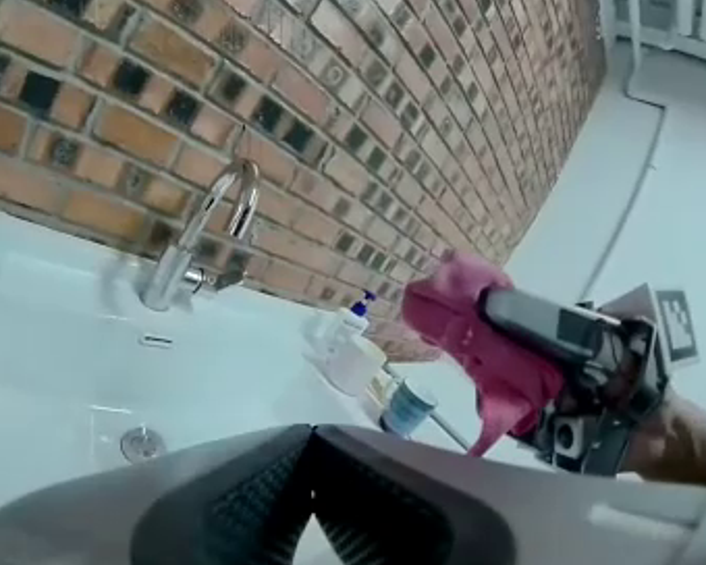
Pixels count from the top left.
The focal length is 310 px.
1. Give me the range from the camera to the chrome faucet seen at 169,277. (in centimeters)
39 centimeters
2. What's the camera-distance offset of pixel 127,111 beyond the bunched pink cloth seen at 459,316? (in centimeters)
9 centimeters
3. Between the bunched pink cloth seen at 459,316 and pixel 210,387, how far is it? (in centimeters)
38 centimeters
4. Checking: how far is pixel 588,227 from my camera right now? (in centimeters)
119 centimeters
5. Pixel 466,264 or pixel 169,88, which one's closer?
Pixel 466,264
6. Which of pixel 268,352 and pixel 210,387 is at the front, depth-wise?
Pixel 210,387
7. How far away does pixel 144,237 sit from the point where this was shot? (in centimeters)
41 centimeters
